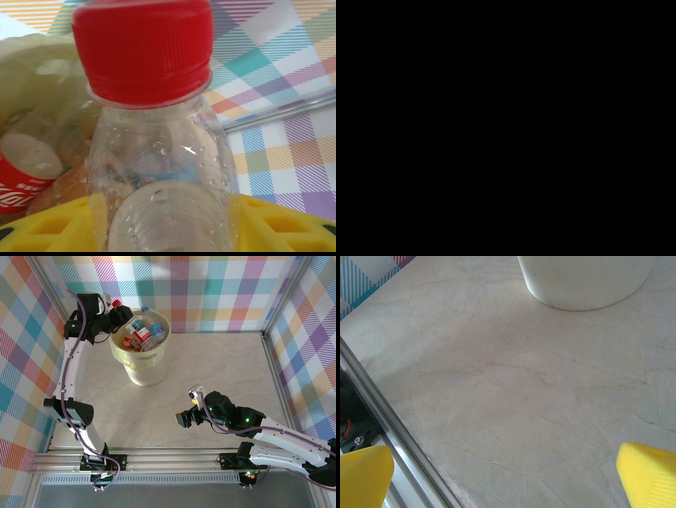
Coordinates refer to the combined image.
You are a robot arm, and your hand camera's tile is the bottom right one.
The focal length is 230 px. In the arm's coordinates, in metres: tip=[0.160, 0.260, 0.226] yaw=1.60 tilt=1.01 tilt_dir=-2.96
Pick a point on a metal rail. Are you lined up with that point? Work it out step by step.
Metal rail: pixel (383, 422)
Spot straight below the gripper: (547, 486)
Gap right in the picture: about -0.267 m
Gap up in the picture: about 0.105 m
Picture right, in the arm's axes = (cos(yaw), sin(yaw)) = (cos(1.60), sin(1.60)) = (-0.029, 1.000)
Picture up, in the arm's axes = (-sin(yaw), cos(yaw)) = (-1.000, -0.029)
Move = gap right * picture right + gap up * picture up = -0.267 * (-0.029, 1.000) + 0.105 * (-1.000, -0.029) = (-0.097, -0.270) m
New position = tip + move = (0.160, 0.260) + (-0.097, -0.270) = (0.063, -0.010) m
Distance to move = sqrt((-0.097)^2 + (-0.270)^2) = 0.287 m
Lined up (within 0.02 m)? 0.287 >= 0.02, so no
